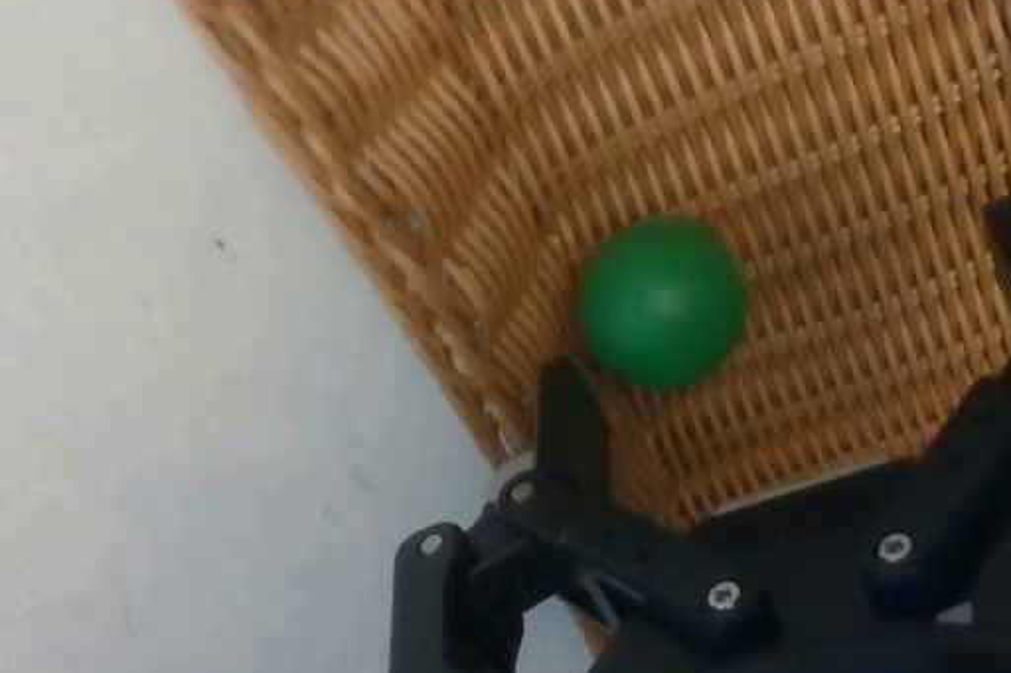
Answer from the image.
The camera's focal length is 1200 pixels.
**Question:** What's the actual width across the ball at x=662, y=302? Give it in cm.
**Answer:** 4.5 cm

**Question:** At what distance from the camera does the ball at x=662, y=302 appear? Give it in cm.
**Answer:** 30.9 cm

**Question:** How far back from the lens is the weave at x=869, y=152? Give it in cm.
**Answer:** 32.1 cm

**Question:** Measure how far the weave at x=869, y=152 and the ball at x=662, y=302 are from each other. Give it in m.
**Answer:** 0.070 m

